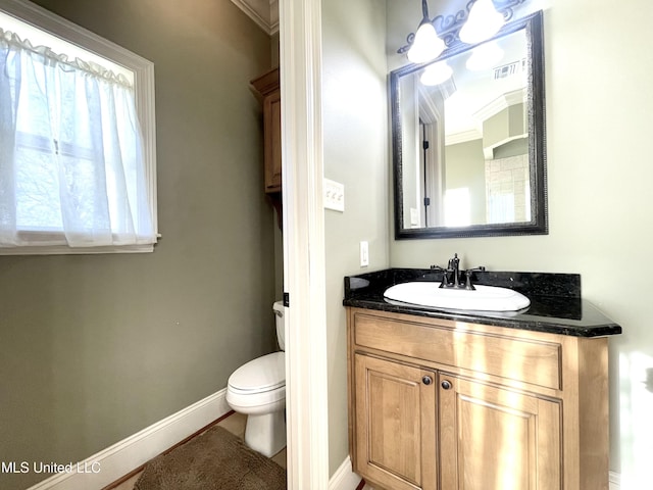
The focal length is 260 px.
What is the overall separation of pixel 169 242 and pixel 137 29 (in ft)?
3.90

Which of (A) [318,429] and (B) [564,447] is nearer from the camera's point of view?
(B) [564,447]

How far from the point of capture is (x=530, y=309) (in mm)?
903

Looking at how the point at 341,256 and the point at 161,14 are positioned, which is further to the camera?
the point at 161,14

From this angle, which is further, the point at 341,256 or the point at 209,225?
the point at 209,225

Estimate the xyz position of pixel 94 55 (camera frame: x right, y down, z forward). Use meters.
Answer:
(-1.15, -0.94, 1.29)

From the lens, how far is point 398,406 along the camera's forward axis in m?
1.03

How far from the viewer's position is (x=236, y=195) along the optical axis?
194 cm

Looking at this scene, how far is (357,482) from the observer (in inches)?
47.0

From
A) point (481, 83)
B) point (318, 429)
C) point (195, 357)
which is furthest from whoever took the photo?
point (195, 357)

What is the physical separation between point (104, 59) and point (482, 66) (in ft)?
6.28

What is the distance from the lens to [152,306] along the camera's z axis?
4.86ft

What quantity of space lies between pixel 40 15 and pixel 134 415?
1.94m

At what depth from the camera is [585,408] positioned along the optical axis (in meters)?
0.75

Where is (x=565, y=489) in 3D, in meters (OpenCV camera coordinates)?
(0.70, 0.72, 0.76)

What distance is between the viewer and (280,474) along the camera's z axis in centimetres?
130

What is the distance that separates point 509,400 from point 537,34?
1.53 metres

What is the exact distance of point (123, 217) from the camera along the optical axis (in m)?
1.34

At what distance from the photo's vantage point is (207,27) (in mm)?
1771

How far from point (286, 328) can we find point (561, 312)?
963mm

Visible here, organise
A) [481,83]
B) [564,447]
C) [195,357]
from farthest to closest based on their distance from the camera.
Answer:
[195,357] > [481,83] > [564,447]

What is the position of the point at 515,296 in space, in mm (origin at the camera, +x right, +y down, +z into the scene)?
(721, 196, 986)

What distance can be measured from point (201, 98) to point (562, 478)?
245 centimetres
